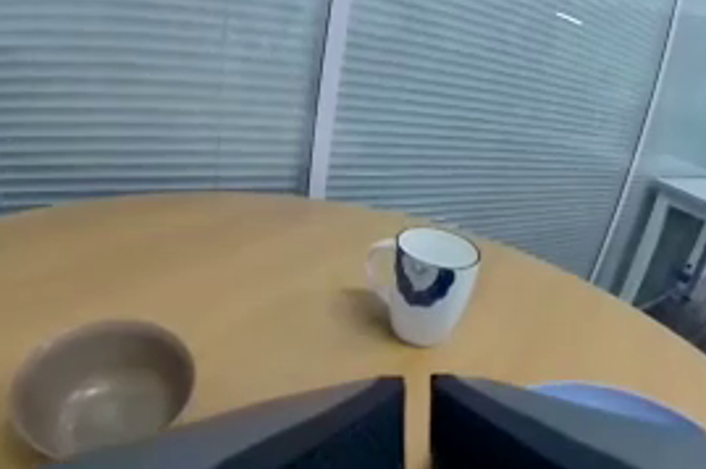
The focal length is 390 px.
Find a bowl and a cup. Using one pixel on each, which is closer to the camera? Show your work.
Bowl: pixel (103, 383), depth: about 22.3 cm
Cup: pixel (423, 273), depth: about 32.4 cm
Depths: 22.3 < 32.4
Answer: bowl
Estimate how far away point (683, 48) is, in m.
1.158
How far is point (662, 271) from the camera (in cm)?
177.5
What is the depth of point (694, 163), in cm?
152.4
